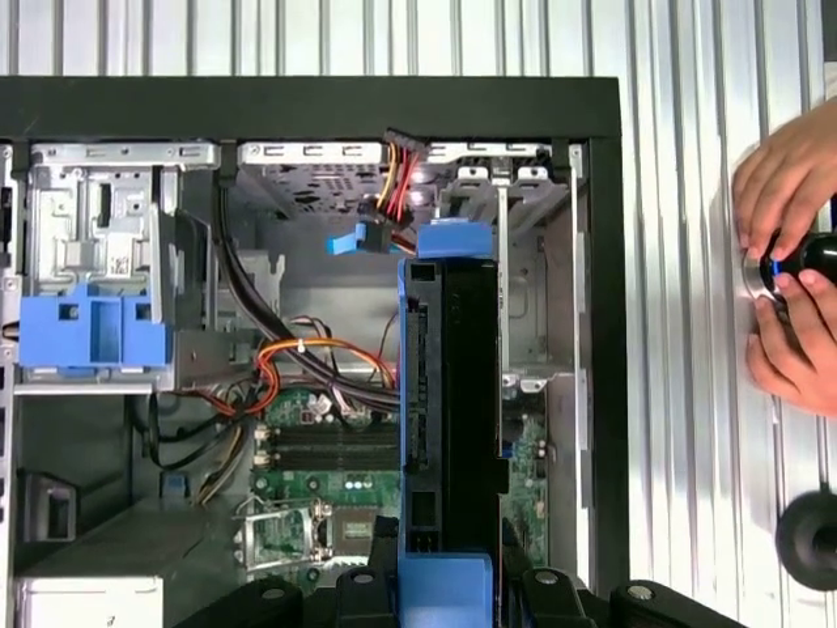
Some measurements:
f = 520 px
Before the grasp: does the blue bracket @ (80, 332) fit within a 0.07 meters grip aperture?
yes
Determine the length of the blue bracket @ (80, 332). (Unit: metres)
~0.083 meters
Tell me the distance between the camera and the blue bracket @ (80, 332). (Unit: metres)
~0.280 meters
